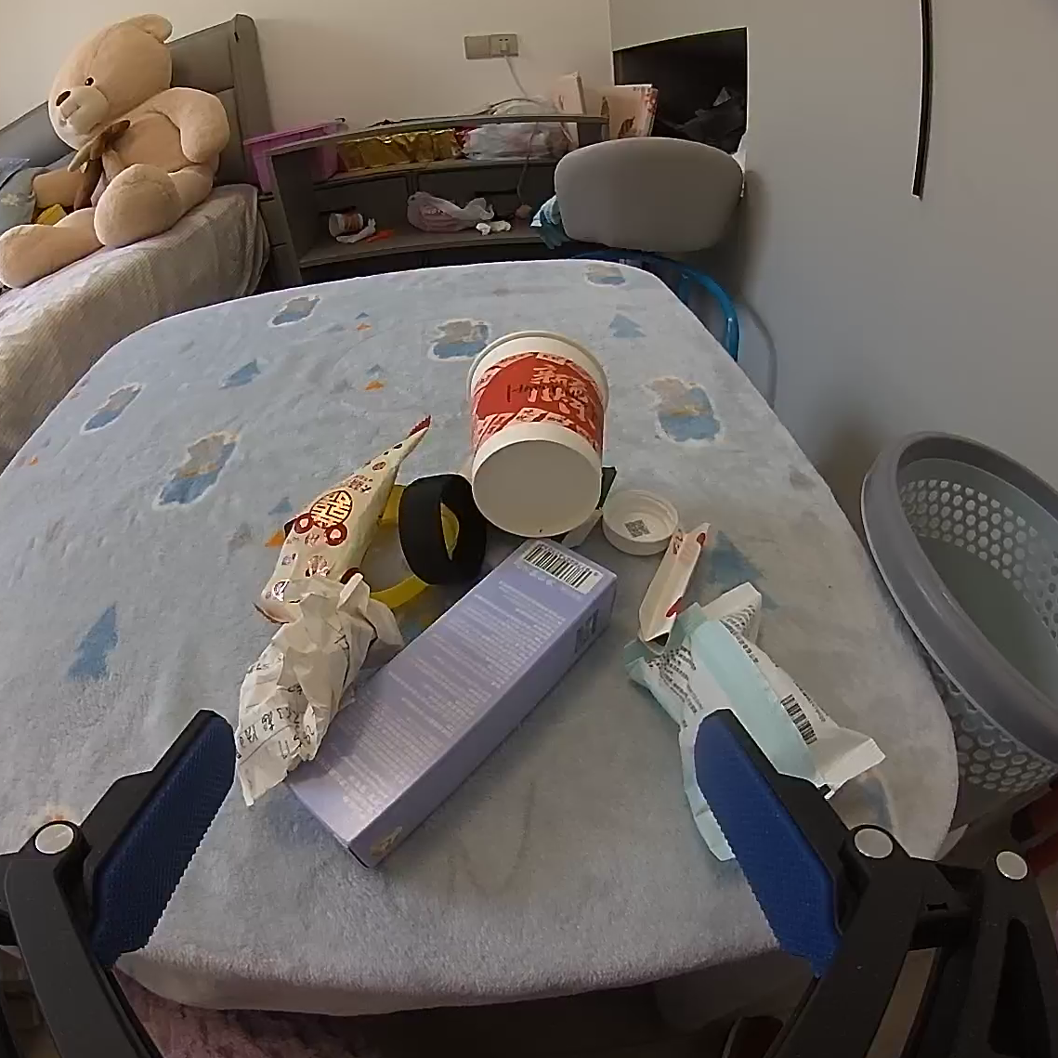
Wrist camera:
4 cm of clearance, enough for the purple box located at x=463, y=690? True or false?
false
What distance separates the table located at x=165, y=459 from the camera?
38.8 cm
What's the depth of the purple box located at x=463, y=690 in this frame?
20.0 cm
